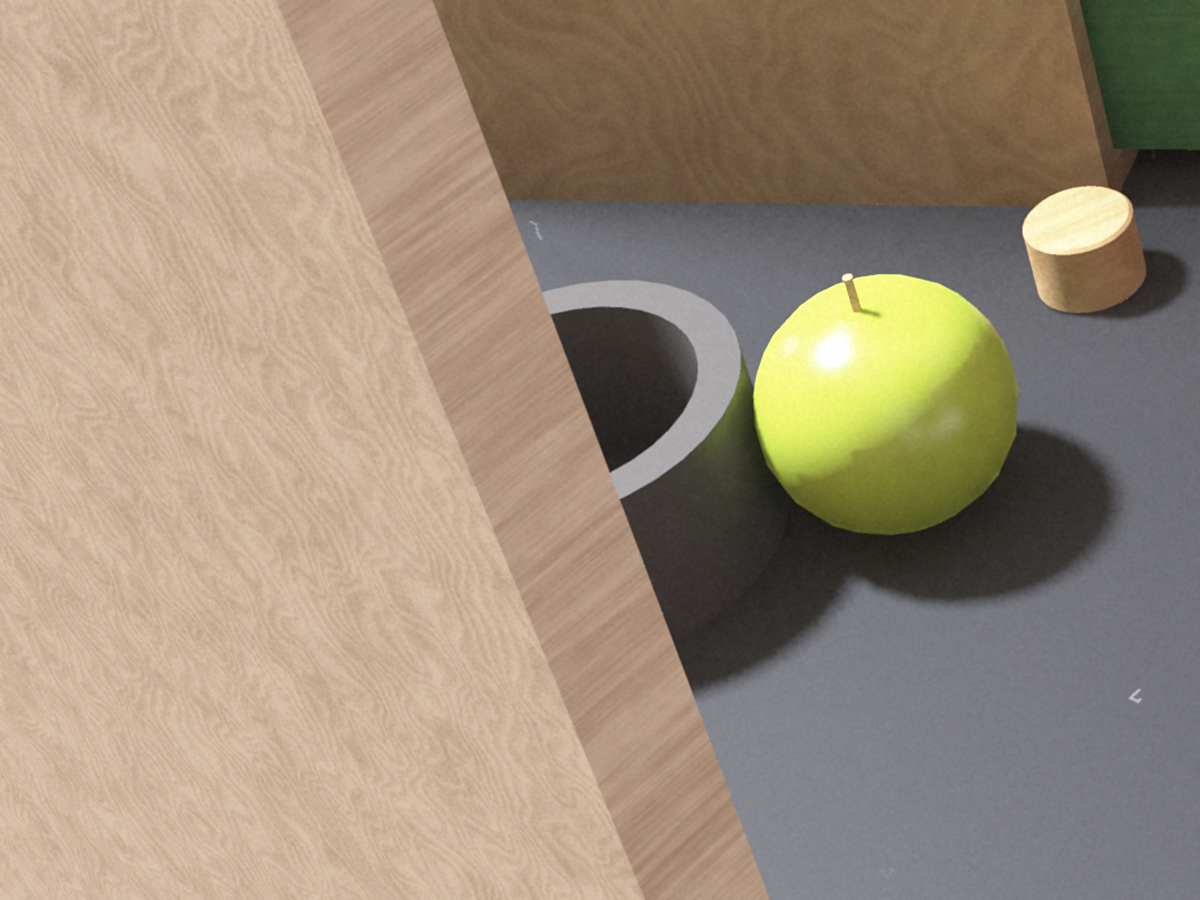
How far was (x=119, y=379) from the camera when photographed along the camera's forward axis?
50.3 centimetres

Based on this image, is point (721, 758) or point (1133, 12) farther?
point (1133, 12)

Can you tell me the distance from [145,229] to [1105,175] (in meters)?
0.47

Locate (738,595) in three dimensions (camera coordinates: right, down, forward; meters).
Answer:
(0.035, 0.037, 0.794)

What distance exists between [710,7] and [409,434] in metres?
0.48

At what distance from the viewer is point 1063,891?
688 millimetres

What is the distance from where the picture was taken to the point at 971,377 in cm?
76.2

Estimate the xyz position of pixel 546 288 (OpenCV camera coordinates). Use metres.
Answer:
(-0.016, -0.048, 0.927)

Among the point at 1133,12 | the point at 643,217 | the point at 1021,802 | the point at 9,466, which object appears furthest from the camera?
the point at 643,217

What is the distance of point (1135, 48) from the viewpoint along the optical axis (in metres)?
0.86

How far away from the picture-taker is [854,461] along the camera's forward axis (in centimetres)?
76.0

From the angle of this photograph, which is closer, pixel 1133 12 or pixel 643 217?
pixel 1133 12

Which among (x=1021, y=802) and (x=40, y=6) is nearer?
(x=40, y=6)

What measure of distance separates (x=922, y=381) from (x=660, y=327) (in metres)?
0.09

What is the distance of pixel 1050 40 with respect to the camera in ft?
2.78

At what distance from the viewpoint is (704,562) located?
78.3 centimetres

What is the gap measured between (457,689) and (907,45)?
0.43 m

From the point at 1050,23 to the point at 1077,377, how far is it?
0.319ft

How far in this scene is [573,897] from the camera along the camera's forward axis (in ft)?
1.61

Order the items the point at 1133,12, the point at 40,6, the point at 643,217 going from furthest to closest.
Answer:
the point at 643,217 > the point at 1133,12 > the point at 40,6

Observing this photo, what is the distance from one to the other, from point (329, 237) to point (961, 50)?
0.48 metres

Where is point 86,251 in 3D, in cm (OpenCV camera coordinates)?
(-7.8, -3.0, 47.8)

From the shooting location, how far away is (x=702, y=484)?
0.77 metres
